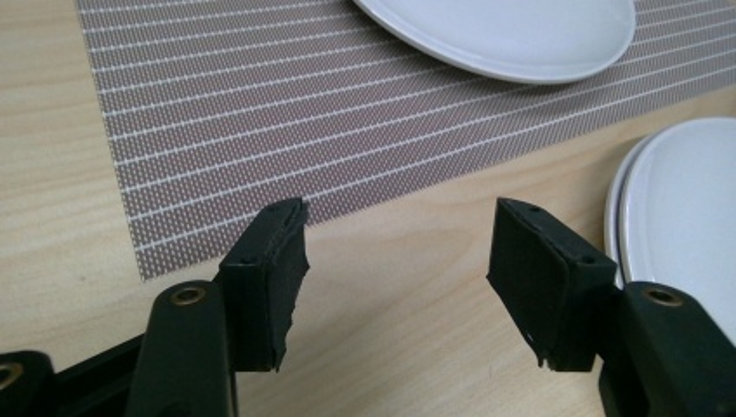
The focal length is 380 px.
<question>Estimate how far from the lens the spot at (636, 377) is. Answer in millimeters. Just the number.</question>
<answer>64</answer>
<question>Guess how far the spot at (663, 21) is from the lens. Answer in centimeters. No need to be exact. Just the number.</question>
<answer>28</answer>
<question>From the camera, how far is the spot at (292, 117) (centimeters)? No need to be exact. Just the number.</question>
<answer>17</answer>
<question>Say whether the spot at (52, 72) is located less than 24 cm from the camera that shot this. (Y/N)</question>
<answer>Y.</answer>
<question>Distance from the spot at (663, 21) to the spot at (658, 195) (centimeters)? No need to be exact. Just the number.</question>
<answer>19</answer>
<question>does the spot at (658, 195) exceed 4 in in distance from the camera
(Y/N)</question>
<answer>Y.</answer>
